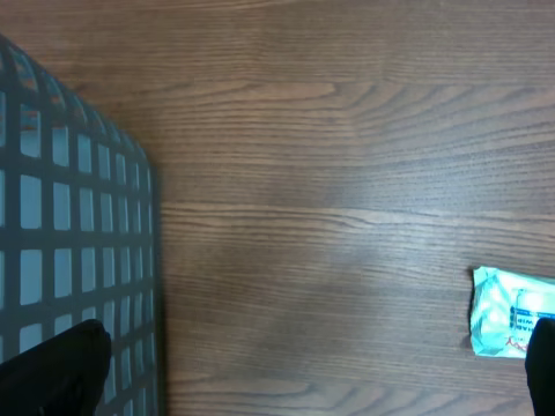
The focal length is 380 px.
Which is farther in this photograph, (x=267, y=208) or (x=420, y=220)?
(x=267, y=208)

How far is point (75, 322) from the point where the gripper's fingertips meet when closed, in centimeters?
17.3

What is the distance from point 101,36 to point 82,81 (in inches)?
2.03

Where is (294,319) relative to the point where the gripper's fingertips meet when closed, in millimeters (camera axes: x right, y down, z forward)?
(10, 70, 255)

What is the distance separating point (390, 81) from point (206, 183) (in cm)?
20.4

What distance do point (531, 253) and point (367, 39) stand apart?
0.828 feet

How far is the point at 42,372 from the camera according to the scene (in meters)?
0.076

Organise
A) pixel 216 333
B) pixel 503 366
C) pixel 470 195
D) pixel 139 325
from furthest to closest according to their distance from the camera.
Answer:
pixel 216 333
pixel 470 195
pixel 139 325
pixel 503 366

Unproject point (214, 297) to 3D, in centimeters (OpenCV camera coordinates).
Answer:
(-5.9, 8.6, 36.5)

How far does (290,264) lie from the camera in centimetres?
35.5

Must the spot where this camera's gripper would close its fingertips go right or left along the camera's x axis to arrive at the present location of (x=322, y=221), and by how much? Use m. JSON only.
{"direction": "right", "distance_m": 0.036}

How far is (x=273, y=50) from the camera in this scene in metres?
0.376

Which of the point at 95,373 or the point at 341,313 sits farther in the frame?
the point at 341,313

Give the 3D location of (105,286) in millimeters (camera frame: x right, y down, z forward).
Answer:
(-110, 50, 251)

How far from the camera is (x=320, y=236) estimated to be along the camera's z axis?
1.156ft

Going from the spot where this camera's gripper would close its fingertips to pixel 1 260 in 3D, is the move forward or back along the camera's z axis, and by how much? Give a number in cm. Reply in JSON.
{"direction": "forward", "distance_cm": 7.6}

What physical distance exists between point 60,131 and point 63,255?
6.9 centimetres

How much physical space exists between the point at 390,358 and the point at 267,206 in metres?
0.180

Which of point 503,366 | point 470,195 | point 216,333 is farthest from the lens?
point 216,333

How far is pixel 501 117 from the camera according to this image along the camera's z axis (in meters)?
0.333

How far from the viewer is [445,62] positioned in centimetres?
34.5

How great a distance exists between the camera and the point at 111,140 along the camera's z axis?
277mm

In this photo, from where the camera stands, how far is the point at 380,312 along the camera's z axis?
0.337 metres

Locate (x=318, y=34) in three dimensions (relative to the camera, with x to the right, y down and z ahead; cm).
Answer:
(4.1, -17.2, 36.9)

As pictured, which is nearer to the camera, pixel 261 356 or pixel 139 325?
pixel 139 325

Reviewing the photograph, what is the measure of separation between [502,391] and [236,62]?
0.394 m

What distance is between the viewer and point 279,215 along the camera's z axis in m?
0.361
